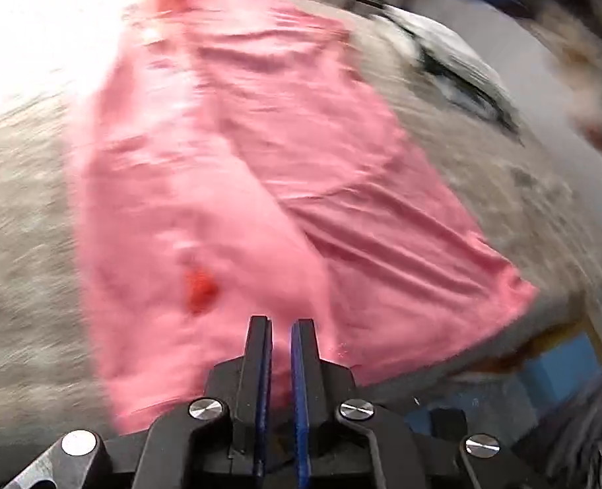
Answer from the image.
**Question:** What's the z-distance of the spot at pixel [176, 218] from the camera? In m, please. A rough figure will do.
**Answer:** 0.24 meters

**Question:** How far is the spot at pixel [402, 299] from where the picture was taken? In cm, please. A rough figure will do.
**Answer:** 27 centimeters

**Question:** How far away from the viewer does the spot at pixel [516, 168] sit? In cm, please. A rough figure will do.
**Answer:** 55 centimeters

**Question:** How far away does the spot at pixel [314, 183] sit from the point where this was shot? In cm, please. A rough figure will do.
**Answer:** 32 centimeters

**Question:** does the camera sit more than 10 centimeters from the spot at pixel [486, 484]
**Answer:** No

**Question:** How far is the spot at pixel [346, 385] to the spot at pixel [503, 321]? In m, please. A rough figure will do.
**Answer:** 0.26 meters

